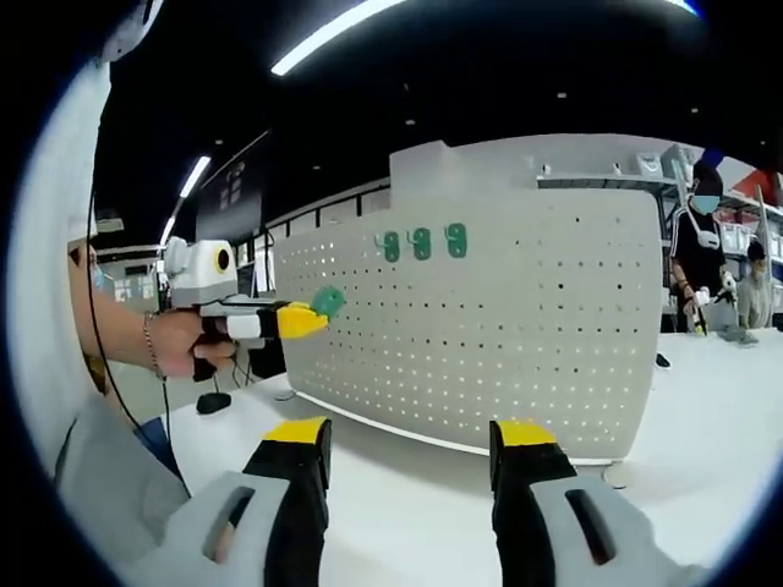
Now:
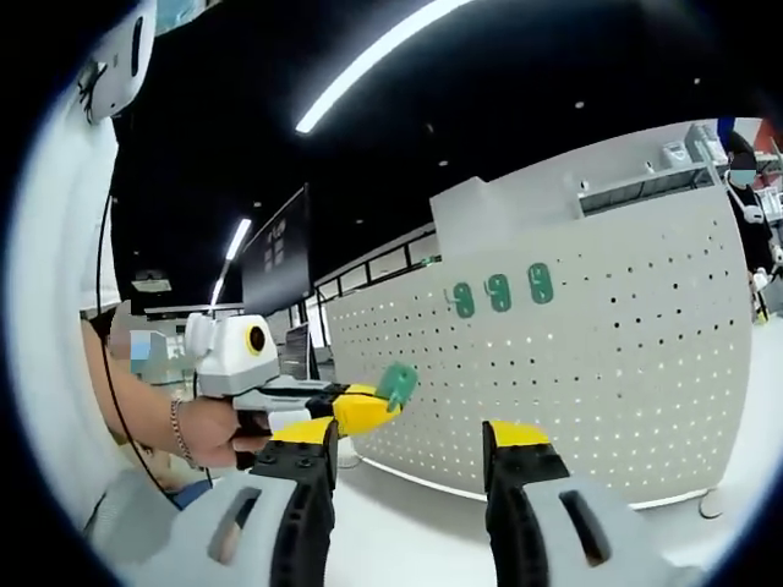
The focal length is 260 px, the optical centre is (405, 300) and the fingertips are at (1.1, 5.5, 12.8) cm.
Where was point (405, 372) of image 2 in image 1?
[335, 294]
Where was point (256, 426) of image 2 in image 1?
[216, 331]
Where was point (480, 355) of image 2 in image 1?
[400, 296]
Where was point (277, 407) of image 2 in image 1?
[235, 312]
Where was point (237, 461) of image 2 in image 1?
[195, 368]
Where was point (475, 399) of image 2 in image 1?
[394, 335]
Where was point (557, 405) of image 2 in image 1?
[463, 349]
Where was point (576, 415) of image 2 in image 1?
[480, 360]
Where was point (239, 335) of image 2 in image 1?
[210, 255]
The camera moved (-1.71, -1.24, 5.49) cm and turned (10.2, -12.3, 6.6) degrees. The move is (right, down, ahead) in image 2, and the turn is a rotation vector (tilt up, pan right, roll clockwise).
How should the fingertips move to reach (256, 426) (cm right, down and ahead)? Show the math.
In image 1: (216, 331)
Lens distortion: too large to triangulate
Depth by eye: about 16.4 cm
Right of the camera: about -11.9 cm
Down from the camera: about 10.0 cm
From the fingertips = (right, down, depth) - fingertips = (-11.9, 10.0, 16.4) - (1.1, 5.5, 12.8) = (-13.0, 4.5, 3.6) cm
Is that point where the fingertips would close? no
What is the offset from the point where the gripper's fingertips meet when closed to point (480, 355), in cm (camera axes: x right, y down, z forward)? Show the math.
In image 1: (400, 296)
Lens distortion: too large to triangulate
Depth by eye: about 31.3 cm
Right of the camera: about 9.4 cm
Down from the camera: about 6.9 cm
From the fingertips = (right, down, depth) - fingertips = (9.4, 6.9, 31.3) - (1.1, 5.5, 12.8) = (8.3, 1.4, 18.5) cm
Is that point where the fingertips would close? no
